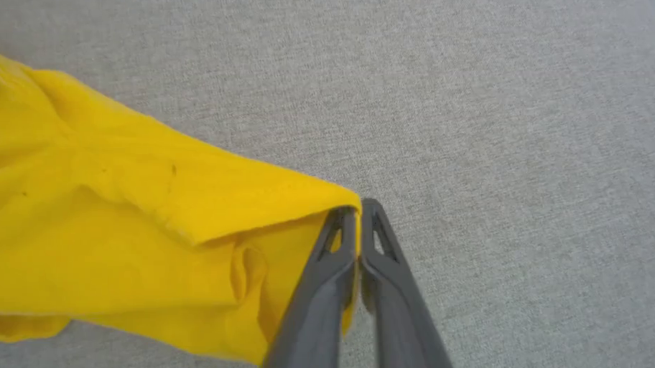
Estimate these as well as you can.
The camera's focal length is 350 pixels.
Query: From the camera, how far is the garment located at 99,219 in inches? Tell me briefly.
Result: Somewhere near 5.6 inches.
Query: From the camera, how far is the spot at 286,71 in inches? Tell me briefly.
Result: Somewhere near 7.1 inches.
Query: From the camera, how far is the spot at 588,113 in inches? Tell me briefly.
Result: Somewhere near 7.2 inches.
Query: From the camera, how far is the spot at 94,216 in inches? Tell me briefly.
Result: Somewhere near 5.6 inches.
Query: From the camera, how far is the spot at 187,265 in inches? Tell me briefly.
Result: Somewhere near 5.4 inches.
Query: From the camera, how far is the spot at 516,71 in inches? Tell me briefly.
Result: Somewhere near 7.3 inches.
